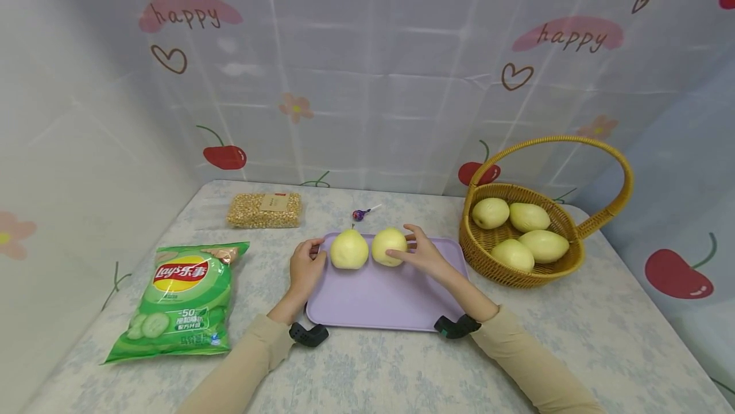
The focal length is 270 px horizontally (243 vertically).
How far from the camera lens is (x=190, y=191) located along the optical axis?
0.676 m

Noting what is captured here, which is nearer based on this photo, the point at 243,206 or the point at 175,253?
the point at 175,253

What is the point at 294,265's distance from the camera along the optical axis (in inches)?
19.73

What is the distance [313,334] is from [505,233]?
47.9 centimetres

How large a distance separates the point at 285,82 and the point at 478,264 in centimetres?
54.0

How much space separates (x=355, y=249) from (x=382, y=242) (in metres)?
0.056

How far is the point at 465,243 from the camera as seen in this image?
55.9 centimetres

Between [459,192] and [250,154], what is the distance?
1.759ft

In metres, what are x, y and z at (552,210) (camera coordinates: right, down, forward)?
(0.418, 0.009, 0.612)

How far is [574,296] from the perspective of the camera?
52.2 cm

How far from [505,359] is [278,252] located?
0.448 m

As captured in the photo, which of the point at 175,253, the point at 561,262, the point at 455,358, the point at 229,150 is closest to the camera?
the point at 455,358

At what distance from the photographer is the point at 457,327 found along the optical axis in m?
0.435

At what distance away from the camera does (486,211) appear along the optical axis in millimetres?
603

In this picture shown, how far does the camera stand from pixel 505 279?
0.511 metres

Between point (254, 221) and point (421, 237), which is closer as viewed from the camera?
point (421, 237)

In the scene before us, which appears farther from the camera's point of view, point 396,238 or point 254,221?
point 254,221

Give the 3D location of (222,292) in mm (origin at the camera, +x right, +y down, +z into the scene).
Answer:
(-237, 158, 456)

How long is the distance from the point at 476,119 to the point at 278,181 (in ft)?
1.637

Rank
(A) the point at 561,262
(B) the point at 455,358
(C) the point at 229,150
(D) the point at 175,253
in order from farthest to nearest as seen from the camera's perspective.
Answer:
(C) the point at 229,150 > (A) the point at 561,262 > (D) the point at 175,253 > (B) the point at 455,358

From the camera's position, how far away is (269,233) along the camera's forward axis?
24.04 inches

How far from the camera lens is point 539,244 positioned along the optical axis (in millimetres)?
522

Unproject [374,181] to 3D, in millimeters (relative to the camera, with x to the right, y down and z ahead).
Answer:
(24, -73, 714)
